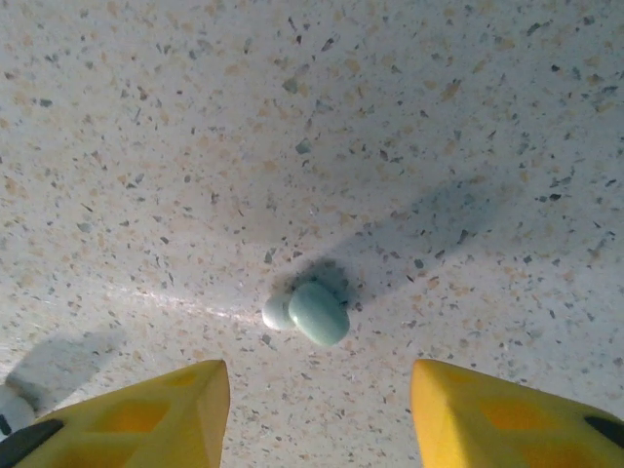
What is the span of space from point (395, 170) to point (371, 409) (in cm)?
9.0

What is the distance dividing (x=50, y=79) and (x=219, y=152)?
2.09 inches

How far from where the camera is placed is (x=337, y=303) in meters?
0.122

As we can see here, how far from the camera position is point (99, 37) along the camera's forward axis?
0.105m

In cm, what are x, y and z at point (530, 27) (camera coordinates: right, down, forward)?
(5.5, -5.3, 9.6)

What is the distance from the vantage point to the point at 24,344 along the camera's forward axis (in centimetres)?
14.5

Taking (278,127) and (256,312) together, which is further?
(256,312)

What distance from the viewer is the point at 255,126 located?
0.110 meters

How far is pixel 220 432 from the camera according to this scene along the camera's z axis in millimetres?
87

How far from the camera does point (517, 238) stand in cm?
11.5

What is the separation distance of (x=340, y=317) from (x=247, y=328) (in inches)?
1.41

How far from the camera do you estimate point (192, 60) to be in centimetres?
10.5

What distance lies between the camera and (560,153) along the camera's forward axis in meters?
0.106

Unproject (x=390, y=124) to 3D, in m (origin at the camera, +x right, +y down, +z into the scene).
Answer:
(0.022, -0.032, 0.107)

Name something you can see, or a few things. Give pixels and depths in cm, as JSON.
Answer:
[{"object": "pale green earbud", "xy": [310, 312], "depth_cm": 11.8}]

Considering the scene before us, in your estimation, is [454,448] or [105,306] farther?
[105,306]

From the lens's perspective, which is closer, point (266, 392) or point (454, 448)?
point (454, 448)
